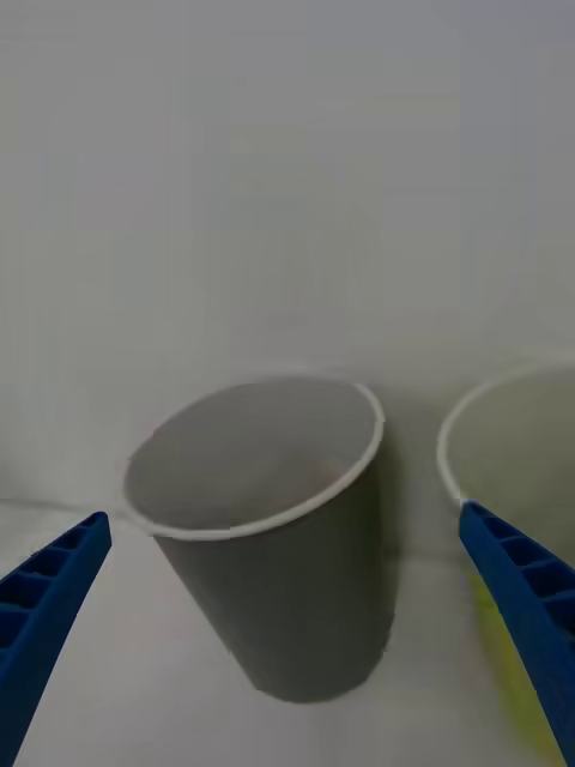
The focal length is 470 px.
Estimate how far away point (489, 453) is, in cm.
33.4
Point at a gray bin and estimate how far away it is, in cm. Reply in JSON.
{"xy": [288, 599], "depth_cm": 32.1}
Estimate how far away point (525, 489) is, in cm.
34.7
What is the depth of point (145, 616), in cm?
51.9
